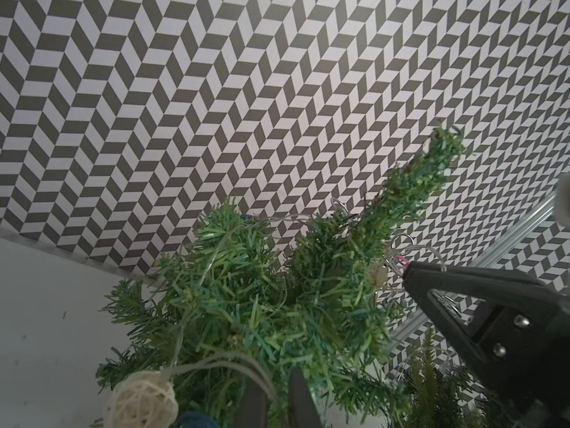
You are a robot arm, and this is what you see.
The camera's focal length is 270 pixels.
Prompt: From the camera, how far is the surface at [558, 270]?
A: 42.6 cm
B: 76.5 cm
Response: B

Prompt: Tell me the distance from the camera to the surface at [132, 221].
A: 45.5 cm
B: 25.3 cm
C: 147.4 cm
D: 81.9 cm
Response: A

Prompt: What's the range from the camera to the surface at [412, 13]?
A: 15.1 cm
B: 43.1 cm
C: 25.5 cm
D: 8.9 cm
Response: B

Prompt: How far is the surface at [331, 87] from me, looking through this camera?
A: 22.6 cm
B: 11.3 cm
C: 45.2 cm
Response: C

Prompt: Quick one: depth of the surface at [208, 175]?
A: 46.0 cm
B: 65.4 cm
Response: A

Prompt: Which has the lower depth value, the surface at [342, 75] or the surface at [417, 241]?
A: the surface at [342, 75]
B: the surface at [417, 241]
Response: A

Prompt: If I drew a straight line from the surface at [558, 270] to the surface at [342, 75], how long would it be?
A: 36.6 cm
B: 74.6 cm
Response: B

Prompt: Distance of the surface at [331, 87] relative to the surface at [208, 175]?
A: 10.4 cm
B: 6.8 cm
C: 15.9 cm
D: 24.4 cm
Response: D

